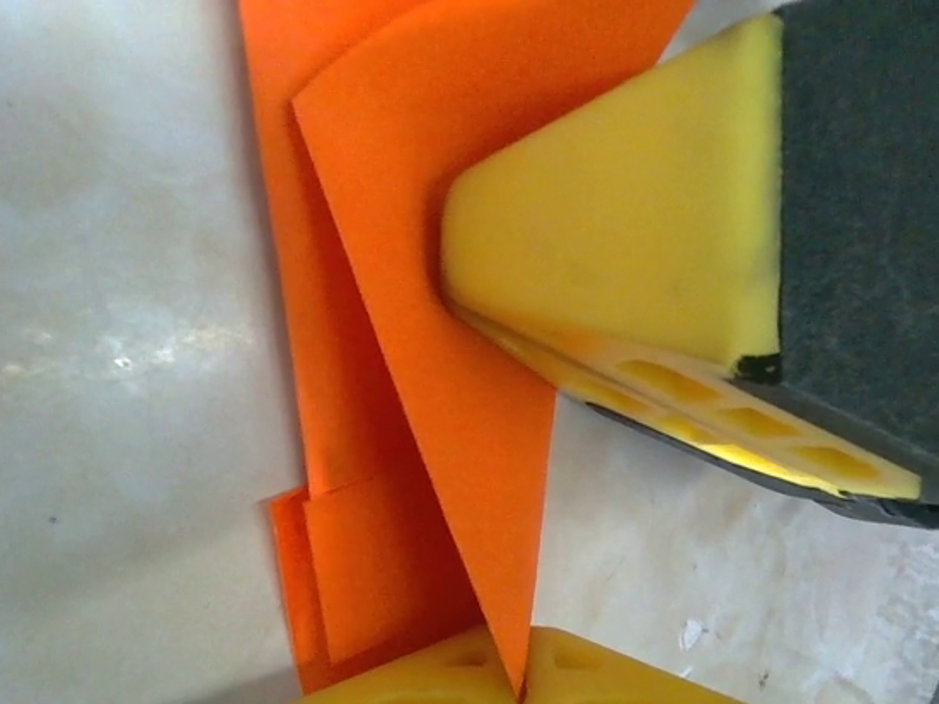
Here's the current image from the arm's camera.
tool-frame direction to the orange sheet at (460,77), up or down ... up
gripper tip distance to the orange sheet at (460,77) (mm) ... 79
